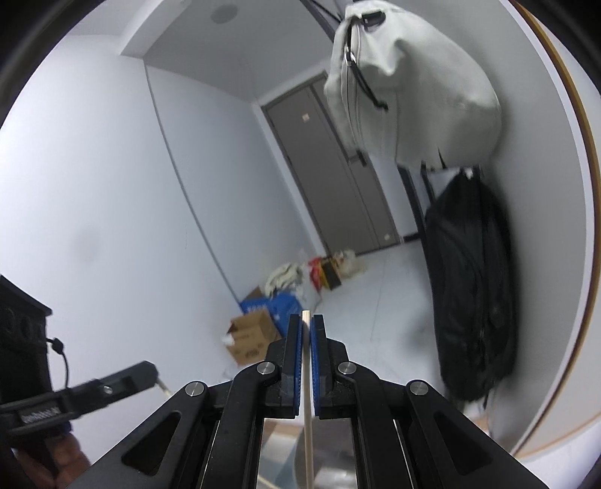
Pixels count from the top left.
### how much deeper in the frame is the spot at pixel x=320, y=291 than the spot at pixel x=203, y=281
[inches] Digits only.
31

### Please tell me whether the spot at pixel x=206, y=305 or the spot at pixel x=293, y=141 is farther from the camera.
spot at pixel x=293, y=141

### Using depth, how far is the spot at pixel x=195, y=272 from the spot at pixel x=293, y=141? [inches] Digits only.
70

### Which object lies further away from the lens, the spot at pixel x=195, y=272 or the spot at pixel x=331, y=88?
spot at pixel x=195, y=272

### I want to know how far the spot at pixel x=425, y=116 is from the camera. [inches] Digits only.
8

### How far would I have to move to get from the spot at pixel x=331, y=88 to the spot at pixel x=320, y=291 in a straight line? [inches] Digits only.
73

